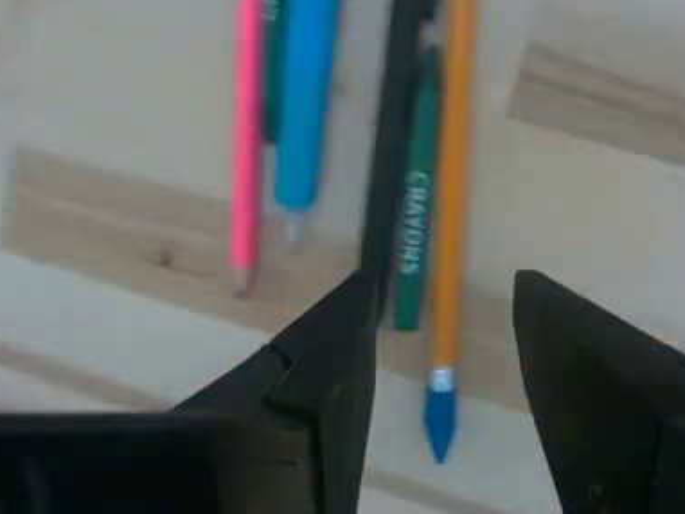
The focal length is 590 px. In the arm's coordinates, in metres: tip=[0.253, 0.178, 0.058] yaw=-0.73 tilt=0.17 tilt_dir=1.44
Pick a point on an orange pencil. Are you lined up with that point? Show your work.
Orange pencil: pixel (452, 137)
Where the gripper would land: (449, 207)
Offset right in the image ≈ 0.000 m
Offset up in the image ≈ 0.021 m
Image right, in the arm's axes = (cos(yaw), sin(yaw)) = (cos(-0.73), sin(-0.73)) = (0.745, -0.667)
Image up, in the arm's axes = (-sin(yaw), cos(yaw)) = (0.667, 0.745)
Move = offset right × image right + offset up × image up = 0.000 × (0.745, -0.667) + 0.021 × (0.667, 0.745) = (0.014, 0.016) m
Goal = tip + move = (0.253, 0.178) + (0.014, 0.016) = (0.267, 0.194) m
Length of the move = √(0.014² + 0.016²) = 0.021 m
Lined up (within 0.02 m)? 0.021 ≥ 0.02, so no
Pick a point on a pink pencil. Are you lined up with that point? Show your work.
Pink pencil: pixel (249, 58)
Where the gripper would land: (449, 207)
Offset right in the image ≈ -0.061 m
Offset up in the image ≈ 0.044 m
Image right, in the arm's axes = (cos(yaw), sin(yaw)) = (cos(-0.73), sin(-0.73)) = (0.745, -0.667)
Image up, in the arm's axes = (-sin(yaw), cos(yaw)) = (0.667, 0.745)
Move = offset right × image right + offset up × image up = -0.061 × (0.745, -0.667) + 0.044 × (0.667, 0.745) = (-0.016, 0.073) m
Goal = tip + move = (0.253, 0.178) + (-0.016, 0.073) = (0.237, 0.251) m
Length of the move = √((-0.016)² + 0.073²) = 0.075 m
Lined up (within 0.02 m)? 0.075 ≥ 0.02, so no
